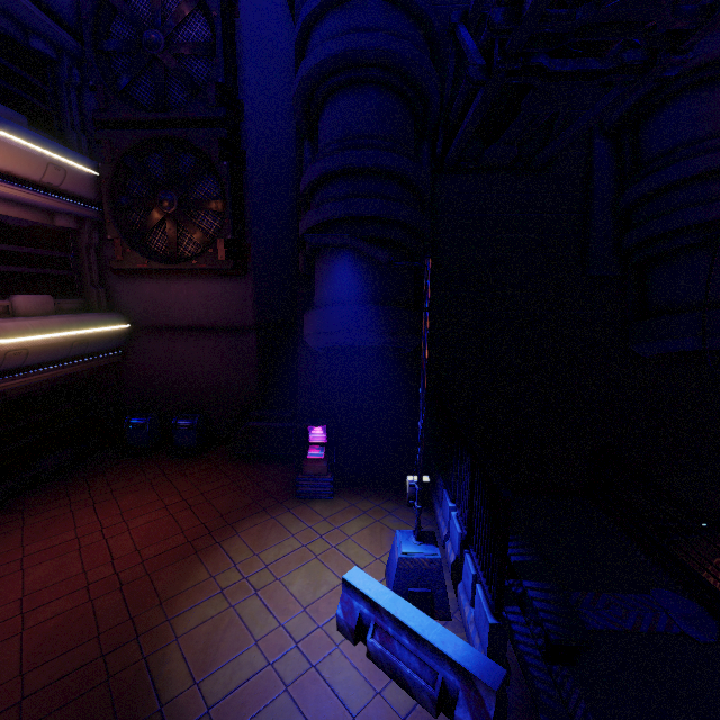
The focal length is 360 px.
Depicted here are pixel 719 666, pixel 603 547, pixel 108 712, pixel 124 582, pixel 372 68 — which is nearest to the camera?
pixel 108 712

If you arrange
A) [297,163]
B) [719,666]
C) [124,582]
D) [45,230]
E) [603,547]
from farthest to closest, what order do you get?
[45,230] > [297,163] > [603,547] > [124,582] > [719,666]

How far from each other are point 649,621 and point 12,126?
16548mm

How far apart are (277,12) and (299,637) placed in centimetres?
1669

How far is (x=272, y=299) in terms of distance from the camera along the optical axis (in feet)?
41.9

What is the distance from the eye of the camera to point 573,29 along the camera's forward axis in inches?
177

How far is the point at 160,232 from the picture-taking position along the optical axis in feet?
37.7

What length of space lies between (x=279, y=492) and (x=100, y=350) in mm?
7520

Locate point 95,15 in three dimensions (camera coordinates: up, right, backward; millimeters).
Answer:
(9803, -7532, -10234)

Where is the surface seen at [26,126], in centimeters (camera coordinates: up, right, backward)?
(624, -891, -962)

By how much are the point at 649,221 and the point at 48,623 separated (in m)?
13.3

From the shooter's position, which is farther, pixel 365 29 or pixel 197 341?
pixel 197 341

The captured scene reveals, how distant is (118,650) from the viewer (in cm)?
540

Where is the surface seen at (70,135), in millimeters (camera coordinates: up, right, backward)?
(6872, -8870, -11023)

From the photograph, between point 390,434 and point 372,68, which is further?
point 390,434

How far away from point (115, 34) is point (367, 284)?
1148 cm

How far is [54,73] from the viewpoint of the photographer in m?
10.7

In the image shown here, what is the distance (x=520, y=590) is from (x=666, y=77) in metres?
8.63

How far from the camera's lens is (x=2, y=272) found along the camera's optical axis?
9430 millimetres

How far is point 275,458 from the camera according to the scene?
38.2 feet

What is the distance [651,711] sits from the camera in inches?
186

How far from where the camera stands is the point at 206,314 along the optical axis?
40.7 ft
